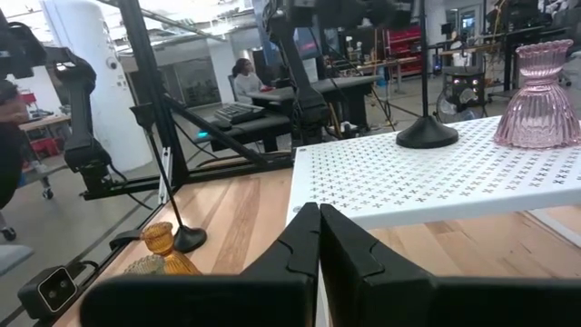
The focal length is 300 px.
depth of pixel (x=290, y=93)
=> ~1.18 meters
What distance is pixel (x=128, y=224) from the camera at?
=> ~2.73 meters
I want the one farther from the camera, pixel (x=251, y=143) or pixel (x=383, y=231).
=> pixel (x=251, y=143)
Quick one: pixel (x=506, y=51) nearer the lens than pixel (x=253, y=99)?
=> no
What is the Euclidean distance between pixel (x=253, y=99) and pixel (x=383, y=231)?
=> ~1.08 meters
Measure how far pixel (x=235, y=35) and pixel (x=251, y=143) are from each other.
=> ~3.68 meters
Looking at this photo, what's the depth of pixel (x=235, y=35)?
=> ~4.26 meters
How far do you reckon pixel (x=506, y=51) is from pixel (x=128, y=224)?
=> ~5.10 meters
